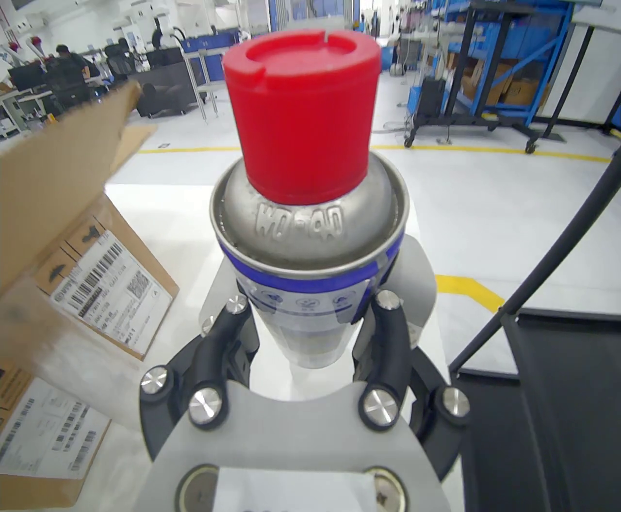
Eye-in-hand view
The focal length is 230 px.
The camera sees the cardboard box seen at x=74, y=264 at a depth of 7 in.
